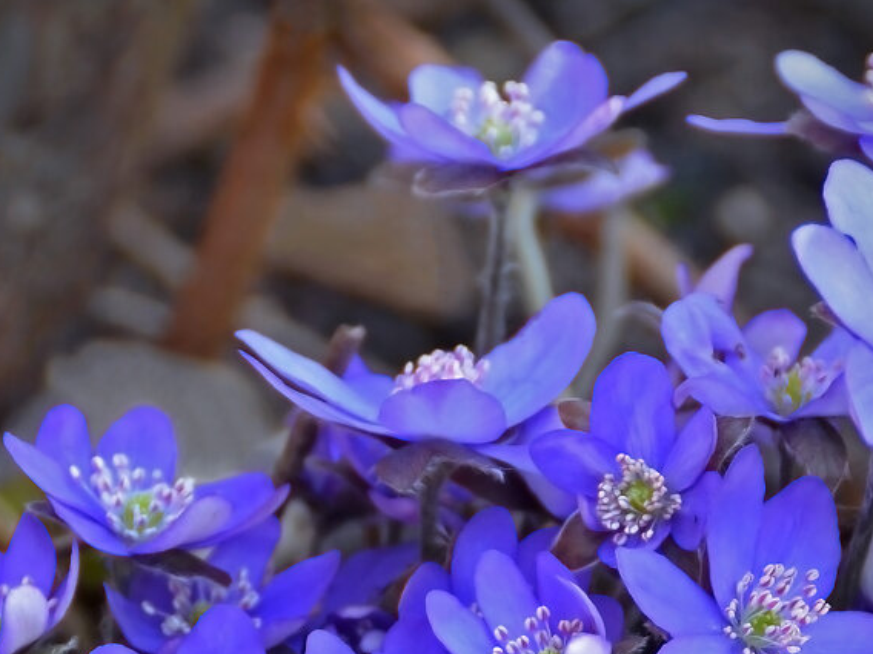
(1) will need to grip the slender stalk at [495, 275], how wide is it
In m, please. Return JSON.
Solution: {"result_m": 0.002}
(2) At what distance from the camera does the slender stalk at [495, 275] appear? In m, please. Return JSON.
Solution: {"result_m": 0.203}
